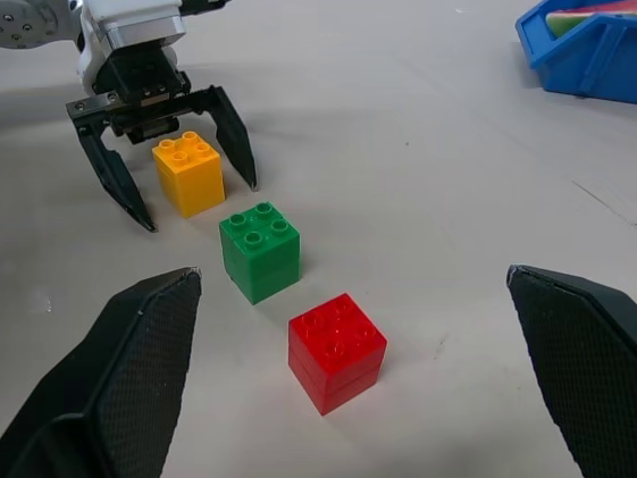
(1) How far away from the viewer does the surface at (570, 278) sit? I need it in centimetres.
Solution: I'd estimate 8.5 cm.
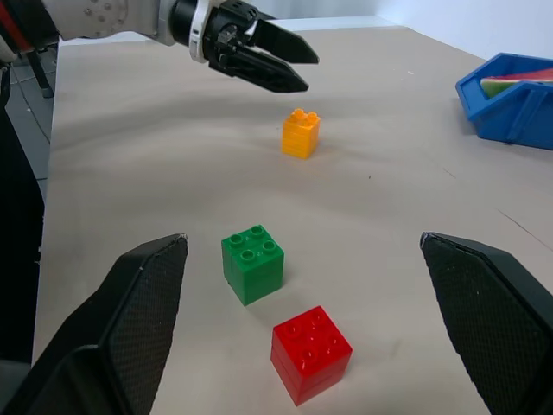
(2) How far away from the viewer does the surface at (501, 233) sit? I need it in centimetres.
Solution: I'd estimate 29.6 cm.
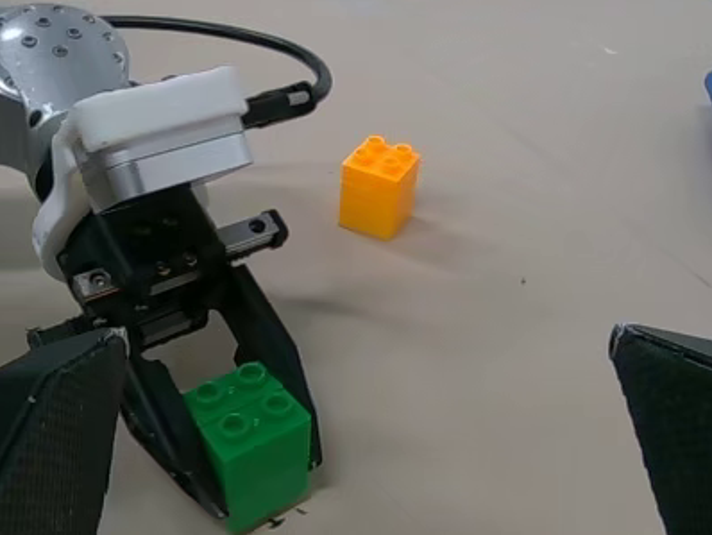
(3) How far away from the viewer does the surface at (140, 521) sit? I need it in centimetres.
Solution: I'd estimate 21.8 cm.
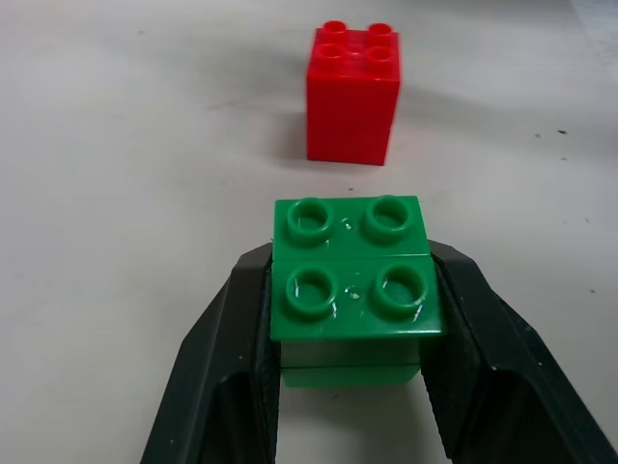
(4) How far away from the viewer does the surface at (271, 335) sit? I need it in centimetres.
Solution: I'd estimate 6.9 cm.
